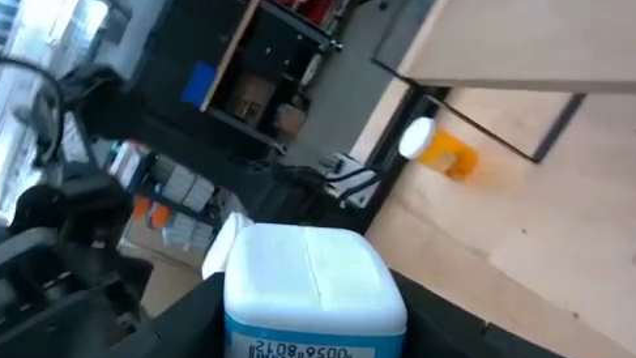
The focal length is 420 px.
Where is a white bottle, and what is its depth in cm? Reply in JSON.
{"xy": [311, 336], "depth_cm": 7.6}
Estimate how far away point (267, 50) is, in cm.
375.7
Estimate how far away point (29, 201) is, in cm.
27.4
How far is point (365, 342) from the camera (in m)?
0.077
